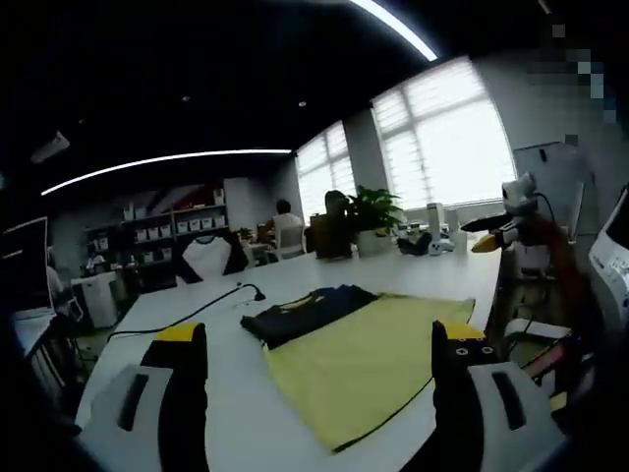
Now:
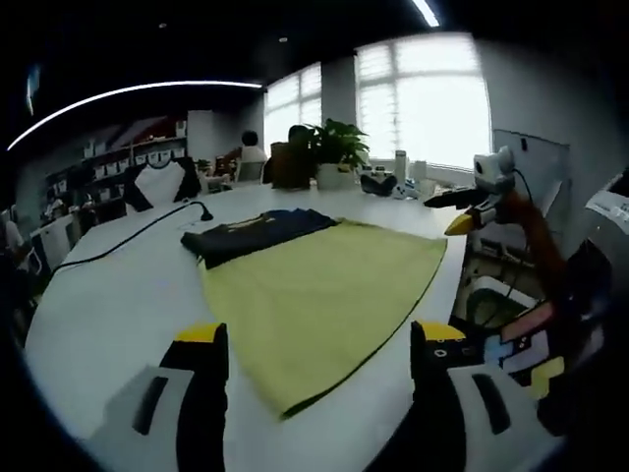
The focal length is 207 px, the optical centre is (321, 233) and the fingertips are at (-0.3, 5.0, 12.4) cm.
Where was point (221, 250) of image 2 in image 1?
[279, 333]
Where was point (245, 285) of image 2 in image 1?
[302, 363]
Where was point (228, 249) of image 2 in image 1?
[285, 332]
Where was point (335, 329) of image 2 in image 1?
[374, 392]
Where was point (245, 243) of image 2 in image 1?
[299, 325]
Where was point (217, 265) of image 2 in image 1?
[277, 346]
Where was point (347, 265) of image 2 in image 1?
[386, 340]
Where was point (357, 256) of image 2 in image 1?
[394, 329]
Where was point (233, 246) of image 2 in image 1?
[289, 329]
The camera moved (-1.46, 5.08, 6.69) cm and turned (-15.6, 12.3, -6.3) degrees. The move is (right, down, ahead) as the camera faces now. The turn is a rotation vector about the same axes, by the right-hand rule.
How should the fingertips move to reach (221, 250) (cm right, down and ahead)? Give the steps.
Same point in image 1: (279, 333)
Lens distortion: too large to triangulate
Estimated depth ≈ 29.5 cm
Right of the camera ≈ -15.5 cm
Down from the camera ≈ 2.7 cm
From the fingertips = (right, down, depth) - fingertips = (-15.5, 2.7, 29.5) - (-0.3, 5.0, 12.4) = (-15.2, -2.3, 17.1) cm
Would closing now pinch that exact spot? no
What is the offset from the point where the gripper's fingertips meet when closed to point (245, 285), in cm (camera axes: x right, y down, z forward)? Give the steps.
Same point in image 1: (302, 363)
Lens distortion: too large to triangulate
Estimated depth ≈ 23.8 cm
Right of the camera ≈ -9.4 cm
Down from the camera ≈ 6.5 cm
From the fingertips = (right, down, depth) - fingertips = (-9.4, 6.5, 23.8) - (-0.3, 5.0, 12.4) = (-9.1, 1.5, 11.4) cm
Would closing now pinch that exact spot? no
